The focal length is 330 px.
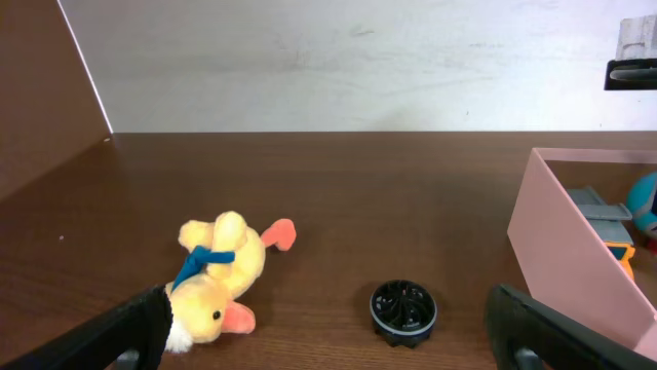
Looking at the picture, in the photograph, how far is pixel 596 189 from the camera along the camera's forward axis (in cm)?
31.5

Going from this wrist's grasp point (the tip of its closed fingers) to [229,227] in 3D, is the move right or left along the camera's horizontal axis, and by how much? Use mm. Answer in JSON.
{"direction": "left", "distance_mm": 82}

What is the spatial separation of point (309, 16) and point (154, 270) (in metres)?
0.43

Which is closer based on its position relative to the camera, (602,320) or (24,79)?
(602,320)

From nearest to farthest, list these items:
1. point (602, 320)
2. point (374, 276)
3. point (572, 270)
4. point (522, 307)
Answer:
1. point (522, 307)
2. point (602, 320)
3. point (572, 270)
4. point (374, 276)

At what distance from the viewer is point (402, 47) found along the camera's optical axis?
53.8 centimetres

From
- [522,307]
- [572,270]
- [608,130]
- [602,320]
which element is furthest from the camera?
[608,130]

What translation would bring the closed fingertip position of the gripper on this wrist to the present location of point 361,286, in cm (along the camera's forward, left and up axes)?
(21.8, -3.0, -6.0)

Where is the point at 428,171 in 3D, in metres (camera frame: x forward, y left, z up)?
(0.488, -0.143, 0.022)

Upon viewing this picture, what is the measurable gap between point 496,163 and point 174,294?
453 mm

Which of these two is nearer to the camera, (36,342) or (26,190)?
(36,342)

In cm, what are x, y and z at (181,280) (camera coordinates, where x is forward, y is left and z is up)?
(26.6, 12.0, -7.5)

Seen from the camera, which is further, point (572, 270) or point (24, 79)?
point (24, 79)

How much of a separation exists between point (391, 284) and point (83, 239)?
367mm

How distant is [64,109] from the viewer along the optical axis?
22.98 inches

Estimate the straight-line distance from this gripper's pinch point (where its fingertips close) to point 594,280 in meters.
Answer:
0.20

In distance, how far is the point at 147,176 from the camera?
52.5 cm

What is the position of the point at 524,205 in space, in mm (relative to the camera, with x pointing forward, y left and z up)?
(321, -187, -18)

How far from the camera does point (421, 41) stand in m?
0.53

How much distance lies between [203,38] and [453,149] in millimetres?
460

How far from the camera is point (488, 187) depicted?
17.40 inches

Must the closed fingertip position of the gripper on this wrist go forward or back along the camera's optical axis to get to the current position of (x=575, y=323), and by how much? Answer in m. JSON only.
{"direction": "back", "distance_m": 0.026}

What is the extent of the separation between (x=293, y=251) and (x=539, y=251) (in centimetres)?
23.3

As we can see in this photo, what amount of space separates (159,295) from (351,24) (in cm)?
53.0

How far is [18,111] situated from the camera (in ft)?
1.67

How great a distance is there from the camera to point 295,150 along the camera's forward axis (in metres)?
0.57

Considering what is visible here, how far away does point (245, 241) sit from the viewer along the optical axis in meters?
0.29
